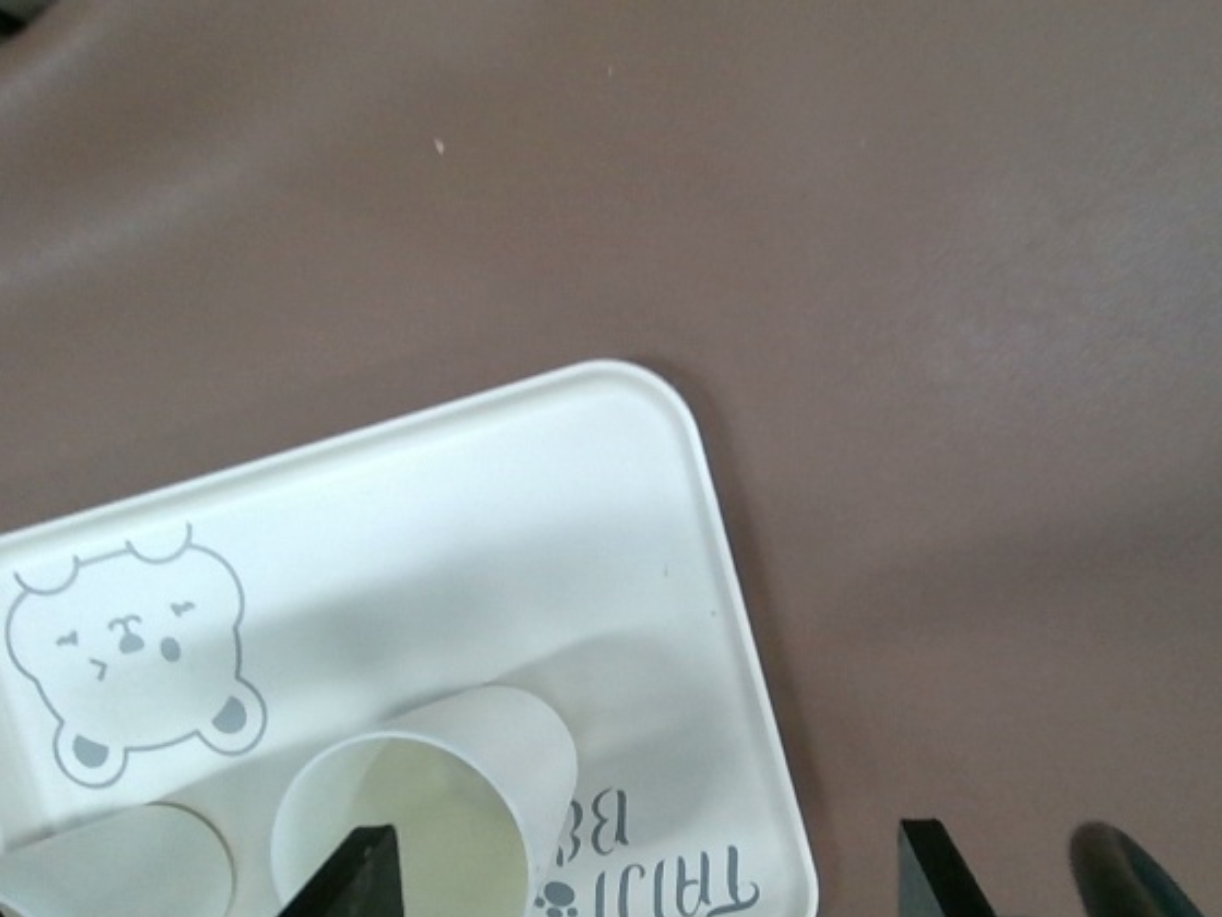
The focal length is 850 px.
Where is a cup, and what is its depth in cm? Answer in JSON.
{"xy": [468, 813], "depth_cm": 30.6}
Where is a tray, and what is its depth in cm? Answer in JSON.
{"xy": [520, 533], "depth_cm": 30.1}
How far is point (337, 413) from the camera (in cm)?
30.8
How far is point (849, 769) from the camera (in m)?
0.30
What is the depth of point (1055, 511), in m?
0.28
